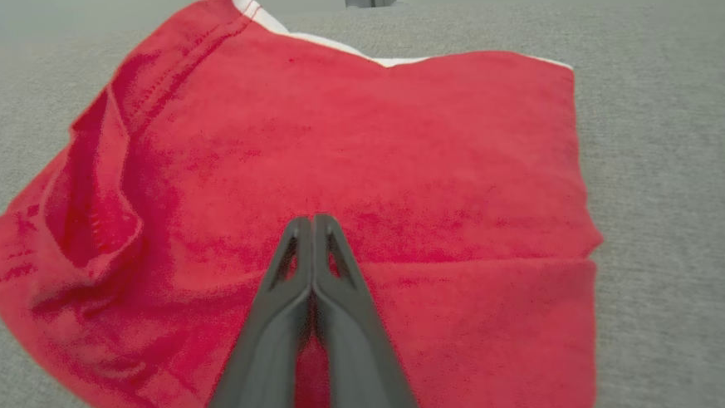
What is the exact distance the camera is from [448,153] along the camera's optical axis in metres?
0.127

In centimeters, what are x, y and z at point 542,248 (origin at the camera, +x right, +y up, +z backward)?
(4.5, -1.1, -11.2)

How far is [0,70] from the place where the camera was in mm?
332

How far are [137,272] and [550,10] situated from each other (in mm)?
283

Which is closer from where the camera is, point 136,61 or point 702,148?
point 136,61

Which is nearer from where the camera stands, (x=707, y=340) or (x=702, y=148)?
(x=707, y=340)

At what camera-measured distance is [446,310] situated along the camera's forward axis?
10.0cm

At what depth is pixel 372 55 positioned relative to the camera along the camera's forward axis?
0.249 meters

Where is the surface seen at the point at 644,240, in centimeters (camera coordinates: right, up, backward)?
(9.2, -1.2, -15.0)

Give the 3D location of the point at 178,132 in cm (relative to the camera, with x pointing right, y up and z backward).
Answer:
(-6.6, 2.6, -13.9)

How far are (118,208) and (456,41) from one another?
0.211 meters

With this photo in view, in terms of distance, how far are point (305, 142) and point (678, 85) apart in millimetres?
178

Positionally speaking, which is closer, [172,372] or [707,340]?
[172,372]

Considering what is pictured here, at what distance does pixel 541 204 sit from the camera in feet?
0.387

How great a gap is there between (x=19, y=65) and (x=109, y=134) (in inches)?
12.74

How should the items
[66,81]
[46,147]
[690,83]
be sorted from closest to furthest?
[690,83] → [46,147] → [66,81]

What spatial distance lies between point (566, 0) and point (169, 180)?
0.911ft

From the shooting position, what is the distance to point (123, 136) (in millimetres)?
129

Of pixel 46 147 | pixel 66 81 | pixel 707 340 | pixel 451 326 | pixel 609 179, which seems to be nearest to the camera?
pixel 451 326

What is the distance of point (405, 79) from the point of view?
0.160 metres

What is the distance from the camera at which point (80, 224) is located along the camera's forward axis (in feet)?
0.384

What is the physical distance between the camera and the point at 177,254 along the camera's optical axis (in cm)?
11.8

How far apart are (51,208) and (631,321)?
6.97 inches
